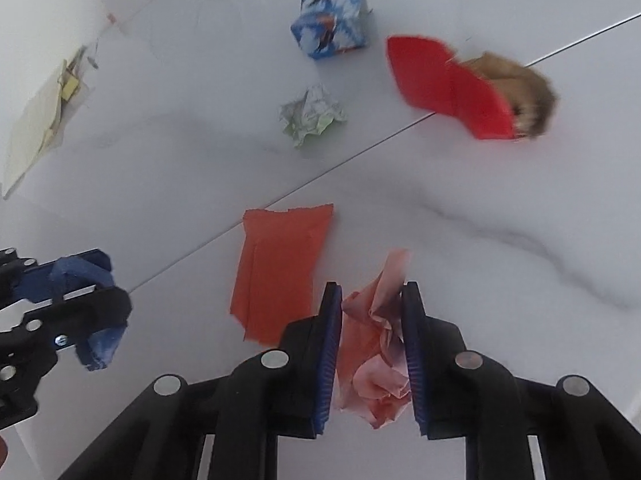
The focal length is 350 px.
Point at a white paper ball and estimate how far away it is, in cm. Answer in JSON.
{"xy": [311, 114], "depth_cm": 21.6}
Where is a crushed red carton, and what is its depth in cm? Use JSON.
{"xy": [452, 90], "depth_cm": 17.9}
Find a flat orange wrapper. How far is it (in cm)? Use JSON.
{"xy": [280, 267], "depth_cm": 17.3}
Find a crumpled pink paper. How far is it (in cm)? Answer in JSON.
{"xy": [377, 361], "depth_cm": 11.4}
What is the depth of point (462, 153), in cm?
19.4
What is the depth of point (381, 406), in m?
0.109
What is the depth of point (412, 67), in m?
0.175
